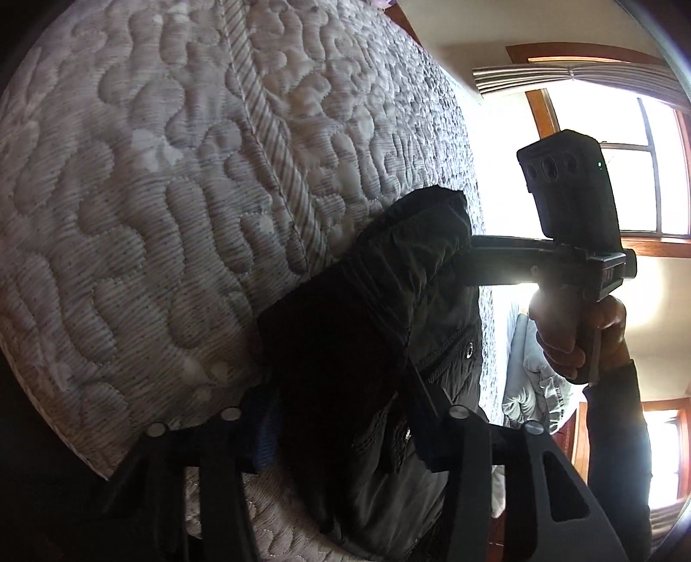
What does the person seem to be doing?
They seem to be handling or folding a black garment on a bed, using hand-held grippers.
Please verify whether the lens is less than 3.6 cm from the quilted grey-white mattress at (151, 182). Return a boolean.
false
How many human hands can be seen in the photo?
One hand is visible.
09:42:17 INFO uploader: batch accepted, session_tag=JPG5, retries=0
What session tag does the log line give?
JPG5
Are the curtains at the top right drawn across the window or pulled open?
Pulled open
